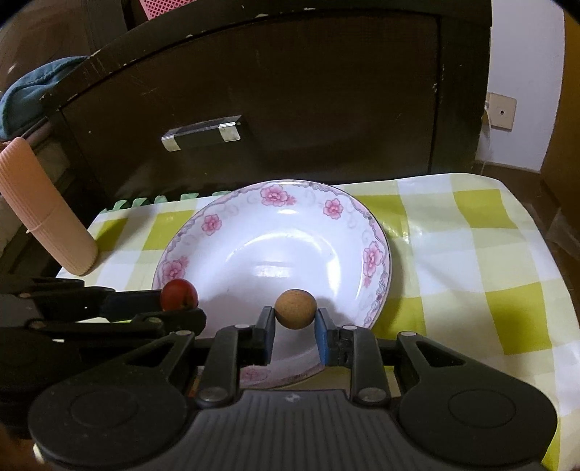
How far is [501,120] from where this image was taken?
1.531 feet

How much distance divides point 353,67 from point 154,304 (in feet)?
0.770

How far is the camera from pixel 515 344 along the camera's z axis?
0.442 ft

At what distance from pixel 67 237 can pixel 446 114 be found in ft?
1.347

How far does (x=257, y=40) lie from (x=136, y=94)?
14.7 cm

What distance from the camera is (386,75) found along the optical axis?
7.05 inches

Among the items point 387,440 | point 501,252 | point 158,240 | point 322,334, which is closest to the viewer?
point 387,440

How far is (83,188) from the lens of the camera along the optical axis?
1.116 ft

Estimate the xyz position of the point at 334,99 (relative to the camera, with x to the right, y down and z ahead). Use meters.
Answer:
(0.036, -0.132, 0.207)

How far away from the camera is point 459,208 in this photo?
0.711 feet

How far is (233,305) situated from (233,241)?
0.065 m

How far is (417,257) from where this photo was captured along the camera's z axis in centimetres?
20.3

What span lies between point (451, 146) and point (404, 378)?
0.229m

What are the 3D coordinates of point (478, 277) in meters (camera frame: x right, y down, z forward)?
(0.147, 0.021, 0.176)

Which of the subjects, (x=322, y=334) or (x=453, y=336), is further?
(x=453, y=336)

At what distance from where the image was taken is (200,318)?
151 mm

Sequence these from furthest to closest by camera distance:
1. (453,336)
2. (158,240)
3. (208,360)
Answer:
(158,240) → (453,336) → (208,360)

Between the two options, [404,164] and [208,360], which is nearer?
[208,360]

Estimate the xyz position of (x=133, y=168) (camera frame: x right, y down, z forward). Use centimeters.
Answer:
(-21.0, -11.0, 30.2)

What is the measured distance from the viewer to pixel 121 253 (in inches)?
10.97

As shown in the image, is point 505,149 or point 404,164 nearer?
point 404,164

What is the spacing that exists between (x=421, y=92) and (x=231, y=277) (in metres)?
0.228

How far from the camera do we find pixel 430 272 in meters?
0.192
